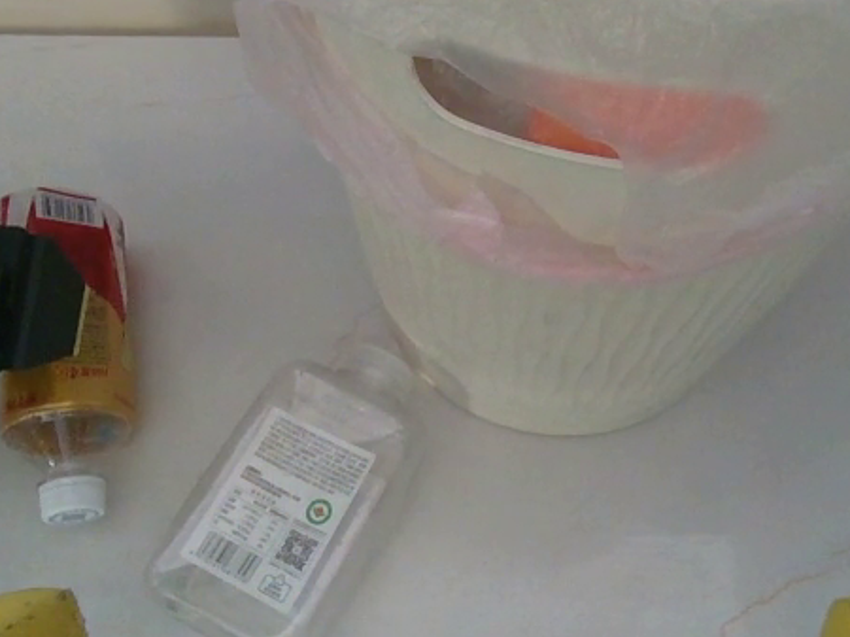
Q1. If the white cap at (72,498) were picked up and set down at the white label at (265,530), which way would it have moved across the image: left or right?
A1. right

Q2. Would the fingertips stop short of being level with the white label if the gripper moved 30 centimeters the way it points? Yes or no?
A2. no

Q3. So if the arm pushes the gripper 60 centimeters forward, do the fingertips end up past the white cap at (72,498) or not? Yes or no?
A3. yes

